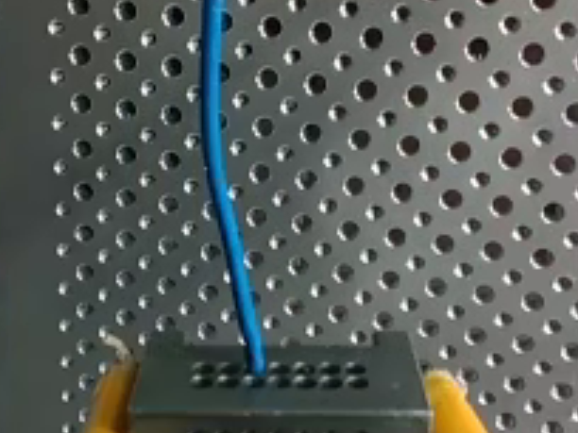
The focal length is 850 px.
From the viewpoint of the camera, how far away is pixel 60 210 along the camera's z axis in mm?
386

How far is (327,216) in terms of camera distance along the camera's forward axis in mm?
361

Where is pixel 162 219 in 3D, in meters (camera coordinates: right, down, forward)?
(-0.056, 0.001, 0.375)

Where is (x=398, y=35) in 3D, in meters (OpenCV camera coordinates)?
(0.041, -0.069, 0.331)

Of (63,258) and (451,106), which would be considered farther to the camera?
(63,258)

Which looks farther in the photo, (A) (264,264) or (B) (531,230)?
(A) (264,264)

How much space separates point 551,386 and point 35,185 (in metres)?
0.24

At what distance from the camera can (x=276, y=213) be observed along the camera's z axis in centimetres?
36.4

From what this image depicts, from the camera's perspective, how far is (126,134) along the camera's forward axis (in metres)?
0.36

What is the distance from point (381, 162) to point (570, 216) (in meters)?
0.08

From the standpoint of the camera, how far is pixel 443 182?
0.35 meters

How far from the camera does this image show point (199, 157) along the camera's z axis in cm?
36.3

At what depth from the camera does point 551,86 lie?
1.081ft

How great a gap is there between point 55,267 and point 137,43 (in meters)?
0.11

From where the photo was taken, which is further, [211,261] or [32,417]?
[32,417]

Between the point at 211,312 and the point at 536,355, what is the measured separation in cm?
14.4

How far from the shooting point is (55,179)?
379 millimetres

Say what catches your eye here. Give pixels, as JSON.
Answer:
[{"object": "blue cable", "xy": [222, 179]}, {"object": "grey perforated connector", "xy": [276, 389]}]
